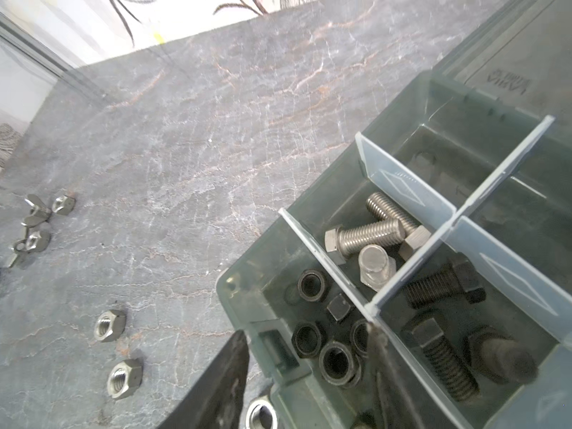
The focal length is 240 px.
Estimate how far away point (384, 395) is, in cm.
8.2
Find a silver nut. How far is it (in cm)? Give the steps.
Position in the image: (124, 380)
Opposite edges: (112, 369), (136, 388)
Size in pixels = √((136 − 112)² + (388 − 369)²) = 31 px
Real size ≈ 2.7 cm
Distance from the camera = focal length × real size ÷ size in pixels = 240 × 2.7 ÷ 31 = 20.9 cm
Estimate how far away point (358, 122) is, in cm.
22.4
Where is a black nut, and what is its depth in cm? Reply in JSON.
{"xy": [308, 338], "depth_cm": 16.3}
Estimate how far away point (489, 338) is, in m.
0.123
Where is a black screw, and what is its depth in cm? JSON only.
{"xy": [453, 280], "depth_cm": 13.6}
